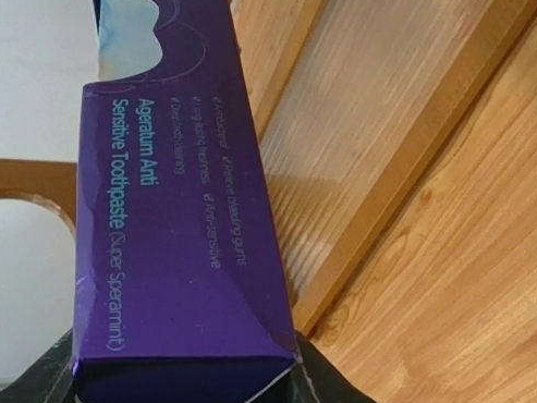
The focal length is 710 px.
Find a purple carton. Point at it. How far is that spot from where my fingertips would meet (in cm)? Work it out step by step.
Where the fingertips would meet: at (181, 335), depth ~ 14.9 cm
Purple carton: at (185, 351), depth ~ 11.1 cm
Forward = object depth - fingertip depth = 11.1 - 14.9 = -3.8 cm
Right of the fingertips ~ 0.1 cm
Down from the fingertips ~ -0.2 cm
Distance = sqrt(forward**2 + right**2 + down**2) = sqrt((-3.8)**2 + 0.1**2 + (-0.2)**2) = 3.8 cm
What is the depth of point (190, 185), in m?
0.138
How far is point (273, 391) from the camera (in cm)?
11.3
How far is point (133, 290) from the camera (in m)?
0.119
